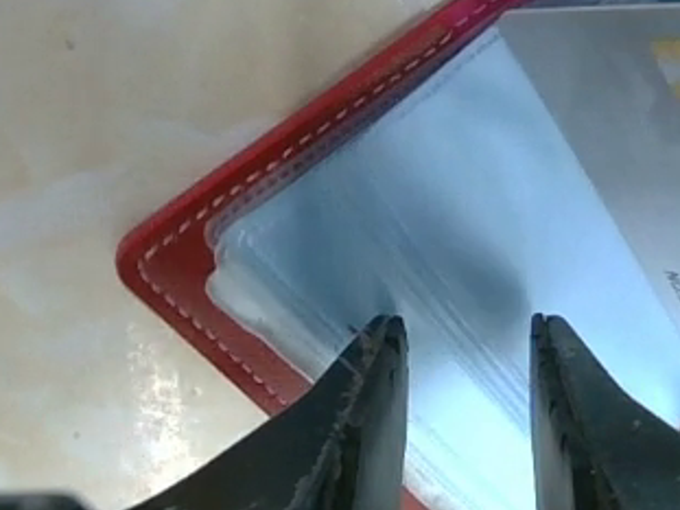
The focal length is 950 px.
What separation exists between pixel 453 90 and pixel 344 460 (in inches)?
2.52

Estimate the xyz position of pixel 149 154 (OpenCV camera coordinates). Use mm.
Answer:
(-26, -14, 134)

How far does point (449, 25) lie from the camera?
0.13 metres

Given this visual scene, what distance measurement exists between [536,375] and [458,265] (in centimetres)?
2.6

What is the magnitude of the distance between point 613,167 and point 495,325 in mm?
34

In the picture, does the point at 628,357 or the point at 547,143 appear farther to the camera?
the point at 628,357

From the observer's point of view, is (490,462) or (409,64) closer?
(409,64)

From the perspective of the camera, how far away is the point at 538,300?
0.517 feet

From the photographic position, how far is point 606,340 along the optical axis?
0.544 feet

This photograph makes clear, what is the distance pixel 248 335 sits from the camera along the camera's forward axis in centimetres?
15.0

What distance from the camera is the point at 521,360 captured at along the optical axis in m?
0.16

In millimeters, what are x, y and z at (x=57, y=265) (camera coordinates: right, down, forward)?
(-40, 1, 141)

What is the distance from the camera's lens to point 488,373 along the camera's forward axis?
6.38 inches

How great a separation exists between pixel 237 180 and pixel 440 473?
0.07 m

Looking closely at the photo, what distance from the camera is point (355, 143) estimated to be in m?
0.14

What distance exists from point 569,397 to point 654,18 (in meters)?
0.05

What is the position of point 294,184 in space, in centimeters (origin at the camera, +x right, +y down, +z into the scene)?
(-0.6, -1.0, 13.9)

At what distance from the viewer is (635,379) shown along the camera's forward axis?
173 millimetres

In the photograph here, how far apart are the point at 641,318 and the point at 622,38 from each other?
6.4 centimetres

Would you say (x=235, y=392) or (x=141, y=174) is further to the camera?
(x=235, y=392)

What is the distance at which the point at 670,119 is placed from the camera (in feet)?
0.41
